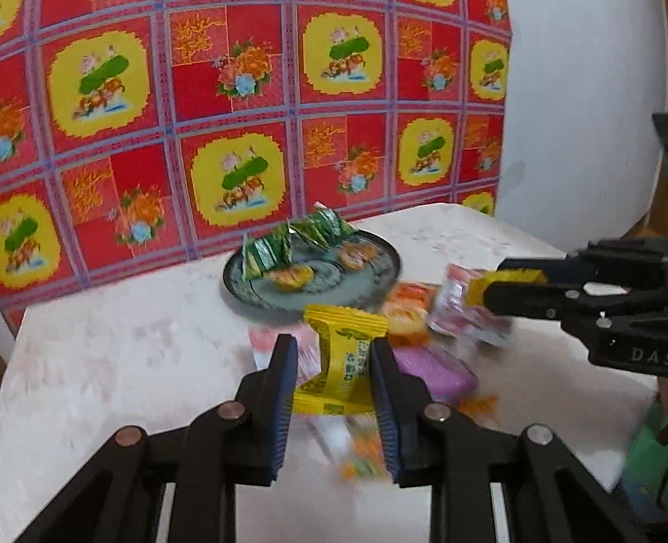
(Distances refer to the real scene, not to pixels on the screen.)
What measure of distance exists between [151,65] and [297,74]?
0.559 ft

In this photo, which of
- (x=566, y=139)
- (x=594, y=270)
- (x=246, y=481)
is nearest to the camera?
(x=246, y=481)

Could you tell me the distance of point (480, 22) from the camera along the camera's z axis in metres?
0.419

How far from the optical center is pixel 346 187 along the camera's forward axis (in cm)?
46.3

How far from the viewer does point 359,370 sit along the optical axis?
0.116 meters

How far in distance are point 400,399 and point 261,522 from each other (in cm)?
12.7

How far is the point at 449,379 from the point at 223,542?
0.597 feet

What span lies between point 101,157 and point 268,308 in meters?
0.248

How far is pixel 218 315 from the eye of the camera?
296 millimetres

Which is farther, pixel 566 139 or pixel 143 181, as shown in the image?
pixel 566 139

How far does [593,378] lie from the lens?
0.672 feet

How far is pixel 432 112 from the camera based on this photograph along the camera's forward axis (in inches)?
18.41

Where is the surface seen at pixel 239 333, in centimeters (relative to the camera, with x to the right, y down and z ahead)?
(-7.9, 5.3, 27.6)

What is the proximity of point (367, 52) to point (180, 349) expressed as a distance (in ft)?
1.329

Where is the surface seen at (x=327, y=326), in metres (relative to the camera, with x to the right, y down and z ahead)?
(-0.002, 0.020, 0.121)

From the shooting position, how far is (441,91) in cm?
45.6

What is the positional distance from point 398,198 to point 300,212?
16.3 centimetres

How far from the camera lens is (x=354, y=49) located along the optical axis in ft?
1.208

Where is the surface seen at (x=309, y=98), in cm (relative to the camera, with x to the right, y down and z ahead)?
(-3.0, -20.9, 37.7)

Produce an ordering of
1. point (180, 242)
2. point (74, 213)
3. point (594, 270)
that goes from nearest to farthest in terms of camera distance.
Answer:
point (594, 270)
point (74, 213)
point (180, 242)

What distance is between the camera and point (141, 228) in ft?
1.158

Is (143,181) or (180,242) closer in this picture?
(143,181)

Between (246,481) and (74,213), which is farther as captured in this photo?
(74,213)
